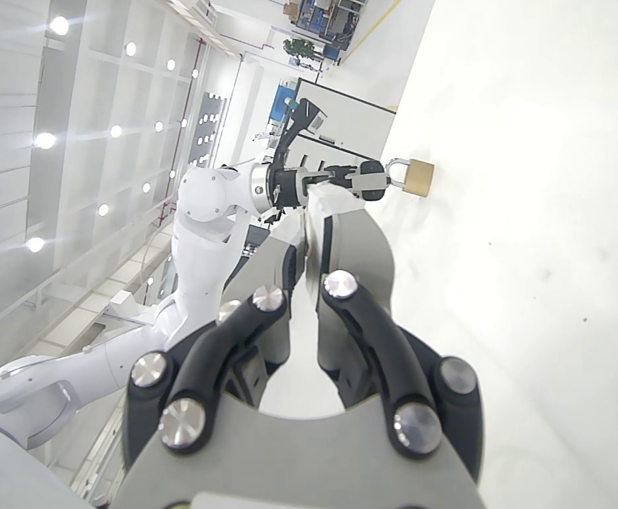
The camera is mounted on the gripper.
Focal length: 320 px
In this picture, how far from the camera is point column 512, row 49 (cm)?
30.6 cm
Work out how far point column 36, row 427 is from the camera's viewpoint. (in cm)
50.1 cm
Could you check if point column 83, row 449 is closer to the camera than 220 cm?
no
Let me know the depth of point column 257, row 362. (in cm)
9.0 cm
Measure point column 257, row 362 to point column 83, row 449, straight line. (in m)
6.474 m
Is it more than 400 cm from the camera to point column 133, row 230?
yes
